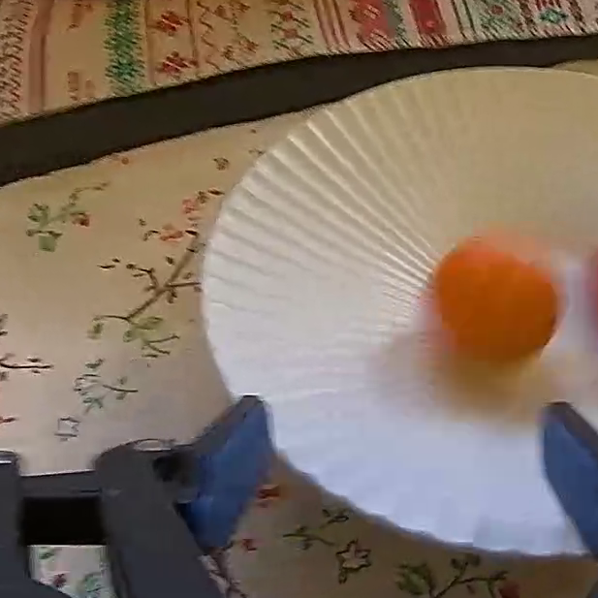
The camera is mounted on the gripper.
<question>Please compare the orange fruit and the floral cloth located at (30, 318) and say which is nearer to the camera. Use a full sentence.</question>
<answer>Of the floral cloth located at (30, 318) and the orange fruit, the one nearer the lens is the orange fruit.</answer>
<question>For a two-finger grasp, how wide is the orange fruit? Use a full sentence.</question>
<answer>The real width of the orange fruit is roughly 3.8 centimetres.</answer>
